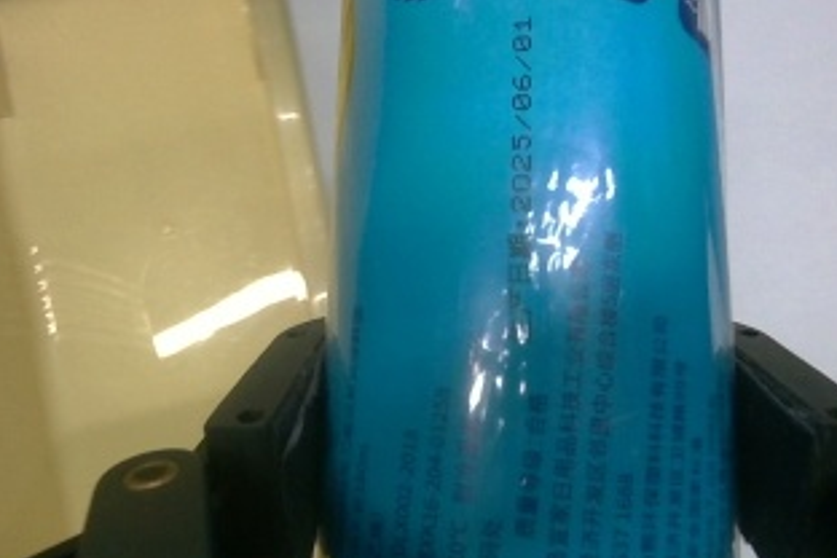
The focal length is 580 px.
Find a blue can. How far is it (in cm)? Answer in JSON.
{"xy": [532, 331], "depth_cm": 6.9}
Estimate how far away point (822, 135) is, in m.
0.366
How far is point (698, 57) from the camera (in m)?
0.078
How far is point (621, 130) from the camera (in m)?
0.072
